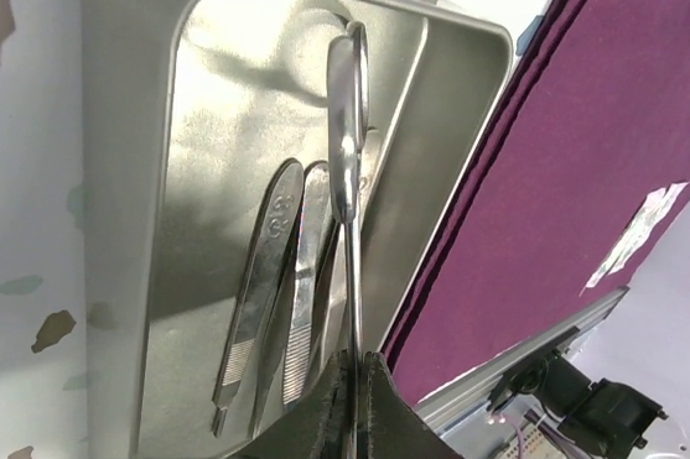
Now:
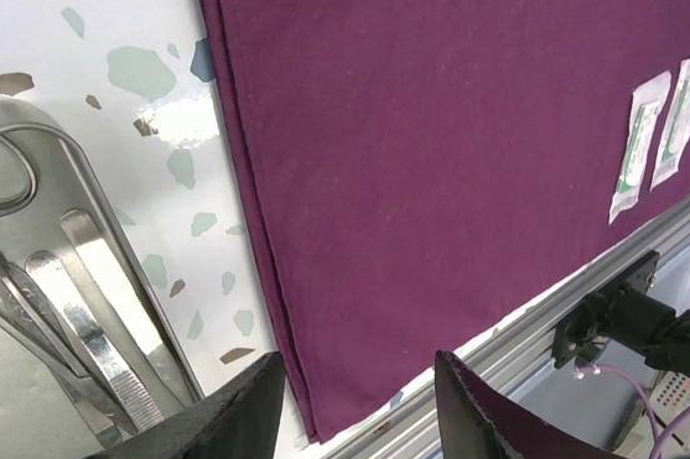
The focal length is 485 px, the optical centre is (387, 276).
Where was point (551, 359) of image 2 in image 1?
[488, 401]
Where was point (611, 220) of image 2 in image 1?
[580, 293]
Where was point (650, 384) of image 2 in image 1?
[509, 439]
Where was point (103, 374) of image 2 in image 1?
[287, 318]
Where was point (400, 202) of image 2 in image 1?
[523, 227]
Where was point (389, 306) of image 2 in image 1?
[459, 319]
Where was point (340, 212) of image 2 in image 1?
[496, 220]
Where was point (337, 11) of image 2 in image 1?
[608, 45]
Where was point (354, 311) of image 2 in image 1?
[443, 316]
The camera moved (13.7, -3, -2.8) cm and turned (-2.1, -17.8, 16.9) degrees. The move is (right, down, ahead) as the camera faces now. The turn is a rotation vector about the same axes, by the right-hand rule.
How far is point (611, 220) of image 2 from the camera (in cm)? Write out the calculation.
Match in image 1: (580, 293)
Lens distortion: small
Without the rotation = (580, 293) rotated by (2.1, 17.8, -16.9) degrees = (778, 183)
Disparity in x = 778 - 611 = 167 px
Pixels from centre = 778 - 387 = 391 px
Depth = (focal length × move right - pixels from centre × move ahead) / disparity = (485 × 13.7 - 391 × (-2.8)) / 167 = (6644.5 - (-1094.8)) / 167 = 7739.3 / 167 = 46.3 cm
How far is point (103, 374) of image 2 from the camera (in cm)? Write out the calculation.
Match in image 1: (287, 318)
Lens distortion: small
Without the rotation = (287, 318) rotated by (2.1, 17.8, -16.9) degrees = (451, 305)
Disparity in x = 451 - 103 = 348 px
Pixels from centre = 451 - 387 = 64 px
Depth = (focal length × move right - pixels from centre × move ahead) / disparity = (485 × 13.7 - 64 × (-2.8)) / 348 = (6644.5 - (-179.2)) / 348 = 6823.7 / 348 = 19.6 cm
